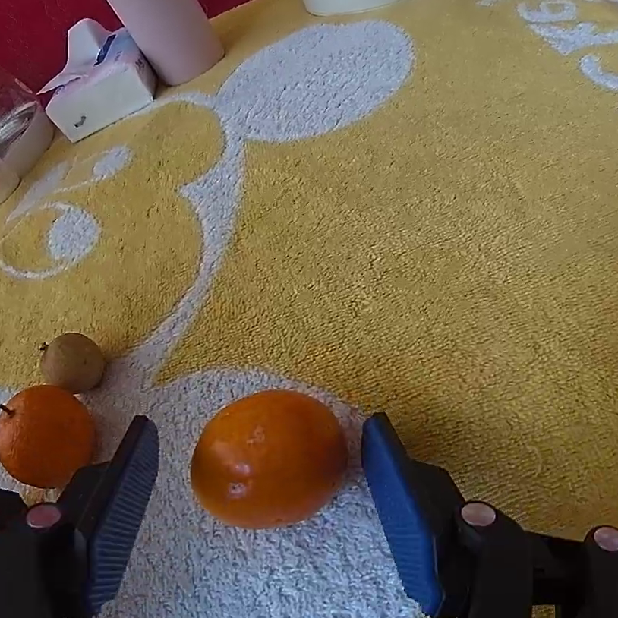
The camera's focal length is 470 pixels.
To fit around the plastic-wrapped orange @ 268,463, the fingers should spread 4.1 centimetres.
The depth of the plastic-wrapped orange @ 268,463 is 10.7 centimetres.
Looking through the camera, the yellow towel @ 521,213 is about 14.7 centimetres away.
